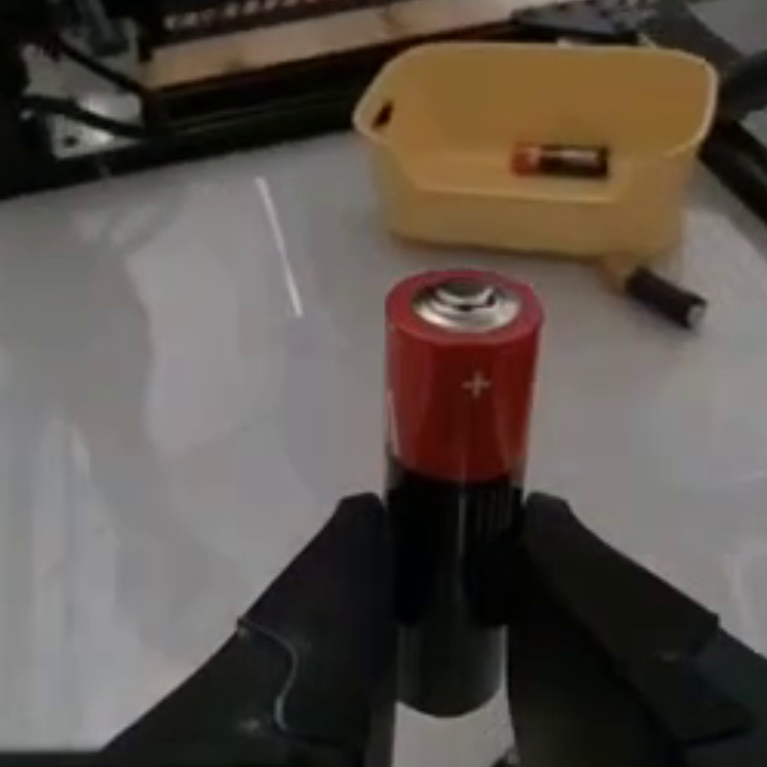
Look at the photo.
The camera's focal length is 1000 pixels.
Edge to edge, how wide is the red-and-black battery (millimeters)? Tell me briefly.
Around 13 millimetres across.

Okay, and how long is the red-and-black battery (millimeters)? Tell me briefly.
Best guess, 44 millimetres.

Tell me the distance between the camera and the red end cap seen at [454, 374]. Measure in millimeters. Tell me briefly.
Roughly 86 millimetres from the viewpoint.

